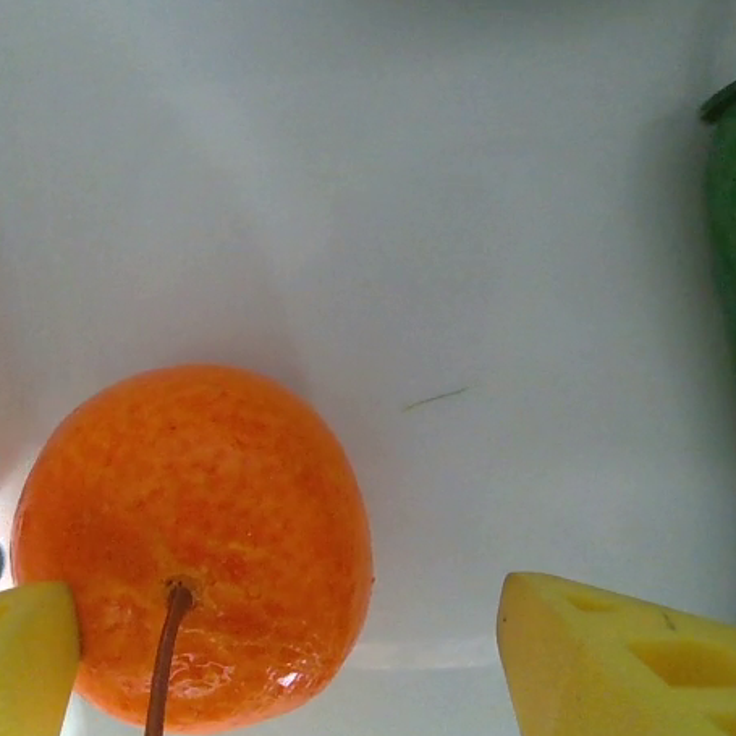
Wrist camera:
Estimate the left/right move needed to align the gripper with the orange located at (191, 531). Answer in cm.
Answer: 1.5 cm left
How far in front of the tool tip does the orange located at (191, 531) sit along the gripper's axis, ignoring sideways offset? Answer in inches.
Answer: 0.2 in
